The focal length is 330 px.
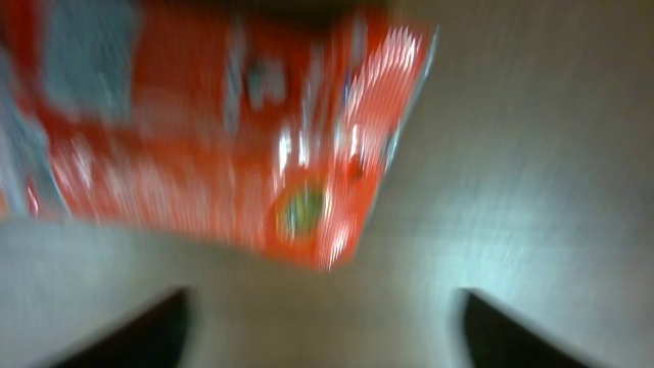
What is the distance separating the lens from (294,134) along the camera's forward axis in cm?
12.1

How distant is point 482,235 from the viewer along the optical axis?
0.581ft

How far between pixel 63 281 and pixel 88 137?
5.34 inches

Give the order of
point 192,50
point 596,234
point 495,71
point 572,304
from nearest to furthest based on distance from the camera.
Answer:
point 192,50
point 495,71
point 596,234
point 572,304

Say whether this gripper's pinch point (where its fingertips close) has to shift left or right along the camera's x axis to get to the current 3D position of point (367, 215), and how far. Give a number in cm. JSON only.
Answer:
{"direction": "right", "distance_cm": 2.3}

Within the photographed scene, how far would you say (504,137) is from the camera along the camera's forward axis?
15.3 cm

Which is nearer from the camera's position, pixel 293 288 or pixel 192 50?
pixel 192 50

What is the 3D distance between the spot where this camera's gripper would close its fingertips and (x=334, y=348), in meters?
0.148

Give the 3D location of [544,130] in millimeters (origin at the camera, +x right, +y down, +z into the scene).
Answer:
(101, -24, 151)

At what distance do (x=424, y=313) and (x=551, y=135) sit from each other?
0.123m

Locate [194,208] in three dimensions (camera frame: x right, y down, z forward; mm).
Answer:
(-53, 10, 136)

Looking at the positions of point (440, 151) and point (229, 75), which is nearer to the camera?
point (229, 75)

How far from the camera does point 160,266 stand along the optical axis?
19.6 centimetres

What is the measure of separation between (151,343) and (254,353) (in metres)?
0.180

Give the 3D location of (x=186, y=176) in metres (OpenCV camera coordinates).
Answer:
(-0.054, -0.003, 0.129)

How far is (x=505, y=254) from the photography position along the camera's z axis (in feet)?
0.597

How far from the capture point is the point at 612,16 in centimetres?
12.9

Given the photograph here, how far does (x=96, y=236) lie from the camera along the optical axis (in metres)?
0.188

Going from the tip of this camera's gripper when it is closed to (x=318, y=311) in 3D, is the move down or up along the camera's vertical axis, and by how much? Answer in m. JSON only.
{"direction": "down", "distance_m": 0.045}

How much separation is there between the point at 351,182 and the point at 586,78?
11.0 cm

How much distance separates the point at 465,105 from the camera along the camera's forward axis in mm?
147

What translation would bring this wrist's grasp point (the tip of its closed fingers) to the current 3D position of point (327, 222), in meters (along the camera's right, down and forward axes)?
(0.002, -0.018, 0.046)

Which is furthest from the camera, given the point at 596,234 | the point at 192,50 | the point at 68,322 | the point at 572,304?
the point at 68,322

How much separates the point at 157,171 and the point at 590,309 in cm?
24.8

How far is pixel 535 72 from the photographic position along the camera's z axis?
140mm
